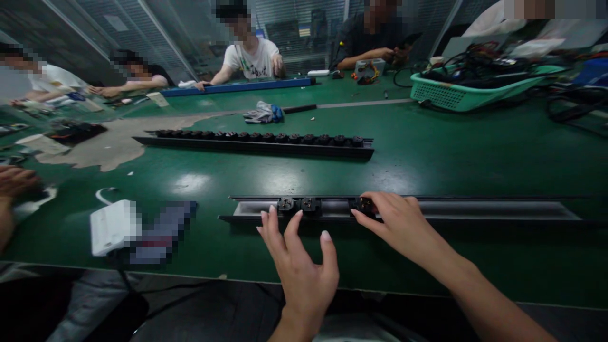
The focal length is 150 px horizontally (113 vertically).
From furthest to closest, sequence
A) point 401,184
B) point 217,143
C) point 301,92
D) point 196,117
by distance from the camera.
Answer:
1. point 301,92
2. point 196,117
3. point 217,143
4. point 401,184

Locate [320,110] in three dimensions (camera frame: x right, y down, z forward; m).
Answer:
(0.066, -0.399, 0.676)

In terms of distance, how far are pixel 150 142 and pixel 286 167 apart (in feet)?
1.856

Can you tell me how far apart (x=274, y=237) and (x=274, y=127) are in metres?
0.540

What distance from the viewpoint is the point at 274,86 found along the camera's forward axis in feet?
3.040

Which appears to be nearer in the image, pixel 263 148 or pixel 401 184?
pixel 401 184

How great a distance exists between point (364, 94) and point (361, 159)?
62.8cm

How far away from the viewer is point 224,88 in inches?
38.29

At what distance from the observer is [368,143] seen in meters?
0.424

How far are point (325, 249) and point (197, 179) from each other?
40.9 cm

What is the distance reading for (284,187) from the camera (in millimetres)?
362

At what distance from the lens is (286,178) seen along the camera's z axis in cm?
38.7

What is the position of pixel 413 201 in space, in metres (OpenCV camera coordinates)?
(0.162, 0.052, 0.224)

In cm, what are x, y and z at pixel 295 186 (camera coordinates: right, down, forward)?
(-2.6, 3.4, 36.4)

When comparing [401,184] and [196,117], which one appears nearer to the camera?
[401,184]

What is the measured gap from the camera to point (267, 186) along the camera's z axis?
369 millimetres

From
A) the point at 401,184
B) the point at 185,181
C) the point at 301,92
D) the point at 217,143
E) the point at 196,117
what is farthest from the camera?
the point at 301,92

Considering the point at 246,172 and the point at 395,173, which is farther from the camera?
the point at 246,172

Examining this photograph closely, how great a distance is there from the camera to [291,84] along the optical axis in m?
0.928

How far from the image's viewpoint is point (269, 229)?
20.4 centimetres

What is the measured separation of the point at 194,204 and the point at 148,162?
351 millimetres

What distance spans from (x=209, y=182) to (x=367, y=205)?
39.4 cm

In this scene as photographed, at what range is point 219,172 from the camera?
1.395 ft
